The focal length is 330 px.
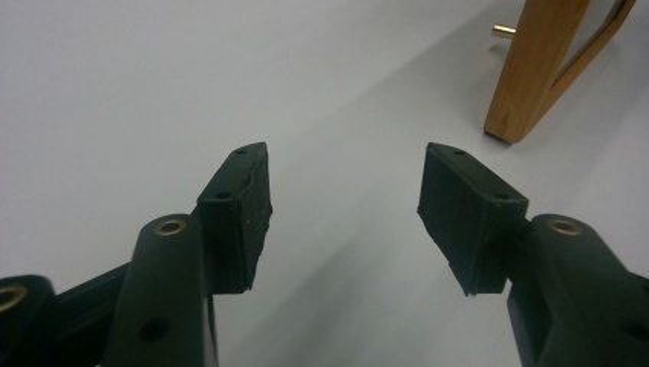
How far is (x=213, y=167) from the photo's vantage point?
0.164 m

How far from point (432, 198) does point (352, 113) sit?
0.104 metres

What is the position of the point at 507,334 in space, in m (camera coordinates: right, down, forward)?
(0.069, 0.057, 0.125)

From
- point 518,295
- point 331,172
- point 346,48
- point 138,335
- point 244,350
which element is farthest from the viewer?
point 346,48

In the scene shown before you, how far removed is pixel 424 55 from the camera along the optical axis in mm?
234

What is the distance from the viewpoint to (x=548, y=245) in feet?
0.219

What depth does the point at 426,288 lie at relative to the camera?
134 mm

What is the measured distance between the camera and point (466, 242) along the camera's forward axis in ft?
0.274

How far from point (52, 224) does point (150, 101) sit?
0.082m

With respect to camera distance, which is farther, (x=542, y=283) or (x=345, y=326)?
(x=345, y=326)

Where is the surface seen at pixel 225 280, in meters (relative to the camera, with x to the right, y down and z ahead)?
(-0.024, 0.024, 0.082)

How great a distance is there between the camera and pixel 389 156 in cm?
17.5

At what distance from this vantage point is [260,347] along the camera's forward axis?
0.118m

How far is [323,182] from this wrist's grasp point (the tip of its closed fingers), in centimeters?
5.5

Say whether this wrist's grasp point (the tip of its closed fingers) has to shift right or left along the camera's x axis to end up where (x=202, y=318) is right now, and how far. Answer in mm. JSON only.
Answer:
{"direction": "left", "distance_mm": 24}

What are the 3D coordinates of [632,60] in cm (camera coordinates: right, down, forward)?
(22.9, -9.2, 24.6)

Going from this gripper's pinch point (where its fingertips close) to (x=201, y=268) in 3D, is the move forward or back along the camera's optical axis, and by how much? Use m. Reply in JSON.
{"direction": "back", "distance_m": 0.045}

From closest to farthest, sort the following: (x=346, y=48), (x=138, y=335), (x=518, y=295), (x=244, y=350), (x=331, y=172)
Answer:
(x=138, y=335) → (x=518, y=295) → (x=244, y=350) → (x=331, y=172) → (x=346, y=48)

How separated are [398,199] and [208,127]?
107mm

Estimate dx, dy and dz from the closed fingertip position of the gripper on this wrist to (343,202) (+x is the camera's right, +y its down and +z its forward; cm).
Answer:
(0.4, 1.3, 4.8)

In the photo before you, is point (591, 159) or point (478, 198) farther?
point (591, 159)

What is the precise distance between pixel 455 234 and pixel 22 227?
0.559ft

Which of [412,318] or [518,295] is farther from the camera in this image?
[412,318]

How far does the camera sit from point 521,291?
7.1 cm

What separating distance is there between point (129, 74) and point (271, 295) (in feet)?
0.548

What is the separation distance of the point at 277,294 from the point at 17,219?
11.7 cm

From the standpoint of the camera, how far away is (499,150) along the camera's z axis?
0.183 m
